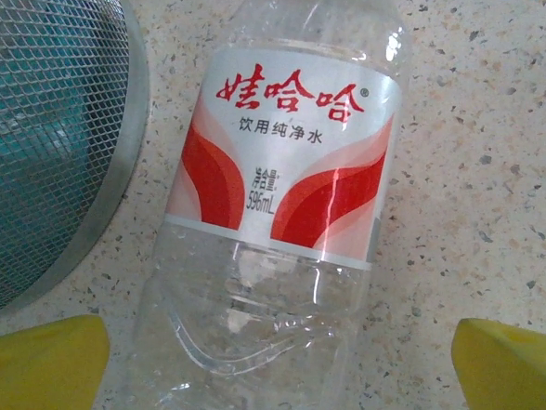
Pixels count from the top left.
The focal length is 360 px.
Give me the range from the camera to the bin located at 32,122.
The depth of the bin located at 32,122 is 11.7 centimetres.
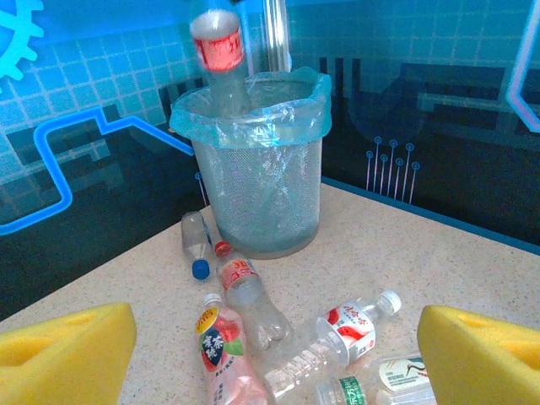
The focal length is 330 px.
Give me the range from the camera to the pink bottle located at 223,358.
The depth of the pink bottle located at 223,358 is 39.7 centimetres.
